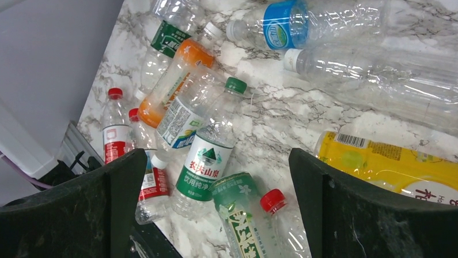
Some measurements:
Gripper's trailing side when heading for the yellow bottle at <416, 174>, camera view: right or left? Left
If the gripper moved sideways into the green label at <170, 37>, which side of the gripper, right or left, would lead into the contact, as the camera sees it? Left
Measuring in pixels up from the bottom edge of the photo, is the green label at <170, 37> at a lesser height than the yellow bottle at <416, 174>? No
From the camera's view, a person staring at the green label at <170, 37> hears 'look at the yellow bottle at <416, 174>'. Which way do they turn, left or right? Right
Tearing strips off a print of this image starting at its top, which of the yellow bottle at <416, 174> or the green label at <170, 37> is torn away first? The green label
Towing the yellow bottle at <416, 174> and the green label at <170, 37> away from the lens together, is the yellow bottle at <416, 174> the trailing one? Yes
